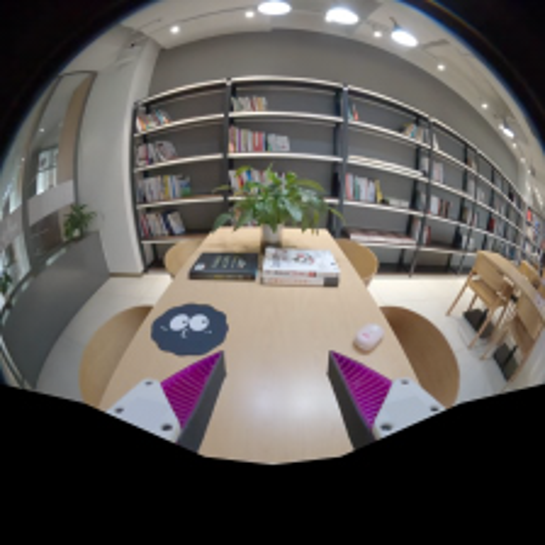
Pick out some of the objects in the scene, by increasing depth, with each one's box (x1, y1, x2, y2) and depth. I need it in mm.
- pink computer mouse: [355, 324, 384, 353]; 445 mm
- dark blue mouse pad: [151, 304, 229, 355]; 509 mm
- wooden chair: [382, 307, 460, 406]; 518 mm
- black book: [190, 253, 258, 280]; 761 mm
- green potted plant: [212, 165, 343, 246]; 771 mm
- wooden chair: [163, 236, 204, 277]; 1063 mm
- wooden chair: [336, 238, 380, 287]; 1100 mm
- bookshelf: [131, 75, 545, 275]; 2058 mm

